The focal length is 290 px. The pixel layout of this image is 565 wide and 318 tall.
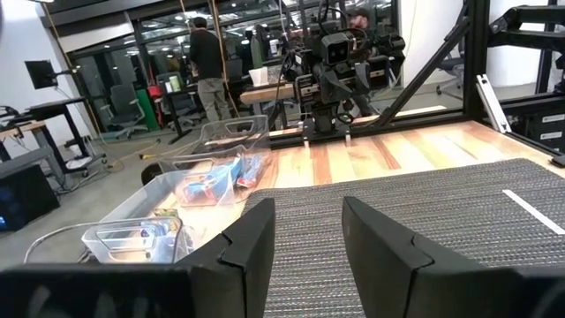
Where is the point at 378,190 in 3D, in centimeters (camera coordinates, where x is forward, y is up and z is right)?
(47.0, -4.6, 15.4)

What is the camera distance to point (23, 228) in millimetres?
2407

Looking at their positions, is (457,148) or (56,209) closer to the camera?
(457,148)

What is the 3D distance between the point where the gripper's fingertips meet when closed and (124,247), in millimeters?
299

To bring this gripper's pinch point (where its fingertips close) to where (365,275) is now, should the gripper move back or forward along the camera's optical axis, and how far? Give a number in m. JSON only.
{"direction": "back", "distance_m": 0.026}

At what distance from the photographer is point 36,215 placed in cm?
252.9

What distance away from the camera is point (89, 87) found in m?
4.201

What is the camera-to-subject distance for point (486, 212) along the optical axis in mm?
372

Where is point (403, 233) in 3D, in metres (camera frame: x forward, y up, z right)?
(0.074, -0.019, 0.031)

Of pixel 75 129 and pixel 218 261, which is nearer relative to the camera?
pixel 218 261

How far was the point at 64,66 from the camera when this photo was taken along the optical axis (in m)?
4.138

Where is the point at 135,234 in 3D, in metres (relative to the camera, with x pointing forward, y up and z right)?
(0.347, -0.088, -0.182)

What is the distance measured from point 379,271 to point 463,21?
715mm

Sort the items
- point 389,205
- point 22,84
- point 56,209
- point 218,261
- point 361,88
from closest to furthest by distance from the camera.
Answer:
point 218,261 → point 389,205 → point 361,88 → point 56,209 → point 22,84

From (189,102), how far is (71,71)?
176.8 cm

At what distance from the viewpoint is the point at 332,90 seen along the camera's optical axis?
0.555 meters

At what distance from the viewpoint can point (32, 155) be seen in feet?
8.827

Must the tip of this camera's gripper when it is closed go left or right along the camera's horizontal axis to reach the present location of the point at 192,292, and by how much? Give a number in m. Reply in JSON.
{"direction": "left", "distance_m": 0.021}

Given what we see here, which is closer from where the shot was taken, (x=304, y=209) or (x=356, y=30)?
(x=304, y=209)

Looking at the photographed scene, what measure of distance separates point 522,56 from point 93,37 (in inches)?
216.45

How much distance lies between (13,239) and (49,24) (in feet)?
10.759

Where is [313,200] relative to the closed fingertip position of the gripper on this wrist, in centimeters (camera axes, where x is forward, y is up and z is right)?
(36.8, -4.5, 3.9)

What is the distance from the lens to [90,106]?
3970 mm

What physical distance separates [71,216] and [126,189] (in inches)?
19.76

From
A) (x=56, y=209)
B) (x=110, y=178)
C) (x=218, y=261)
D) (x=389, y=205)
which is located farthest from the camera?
(x=110, y=178)

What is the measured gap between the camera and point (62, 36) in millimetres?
4025

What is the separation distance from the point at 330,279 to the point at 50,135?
3.928 m
